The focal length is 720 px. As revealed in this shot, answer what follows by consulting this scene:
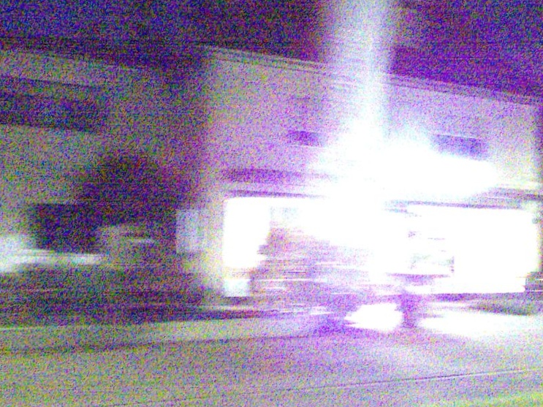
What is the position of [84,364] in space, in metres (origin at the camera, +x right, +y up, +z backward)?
(-2.06, -1.75, -8.40)

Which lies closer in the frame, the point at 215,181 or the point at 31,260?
the point at 215,181

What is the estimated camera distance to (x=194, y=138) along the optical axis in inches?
763

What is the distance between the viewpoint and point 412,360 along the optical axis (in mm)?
8592

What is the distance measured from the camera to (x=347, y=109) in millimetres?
13230

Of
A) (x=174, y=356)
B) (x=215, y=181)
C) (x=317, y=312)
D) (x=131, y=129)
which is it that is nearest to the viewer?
(x=174, y=356)

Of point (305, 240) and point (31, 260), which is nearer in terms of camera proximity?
point (305, 240)

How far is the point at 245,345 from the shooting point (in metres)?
9.67

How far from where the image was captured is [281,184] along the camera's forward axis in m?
17.7

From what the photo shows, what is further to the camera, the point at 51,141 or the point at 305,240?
the point at 51,141

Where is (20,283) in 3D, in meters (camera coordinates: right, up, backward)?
(-6.14, -1.94, -18.96)

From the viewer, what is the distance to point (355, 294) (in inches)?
463

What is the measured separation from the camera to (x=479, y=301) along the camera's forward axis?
16.6 meters

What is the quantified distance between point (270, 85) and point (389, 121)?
3.42 meters

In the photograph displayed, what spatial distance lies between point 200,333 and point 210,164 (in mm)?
6862

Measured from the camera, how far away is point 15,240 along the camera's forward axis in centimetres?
1903

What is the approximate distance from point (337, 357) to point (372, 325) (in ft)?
10.6

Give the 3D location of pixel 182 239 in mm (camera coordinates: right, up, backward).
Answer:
(-2256, -904, -19298)

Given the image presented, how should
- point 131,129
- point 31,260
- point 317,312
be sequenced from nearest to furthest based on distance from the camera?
1. point 317,312
2. point 31,260
3. point 131,129

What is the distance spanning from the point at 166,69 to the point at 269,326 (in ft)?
34.2

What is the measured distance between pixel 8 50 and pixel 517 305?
13.7 m

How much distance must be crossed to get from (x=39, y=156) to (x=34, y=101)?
4.86 m

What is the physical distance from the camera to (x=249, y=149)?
57.4 ft
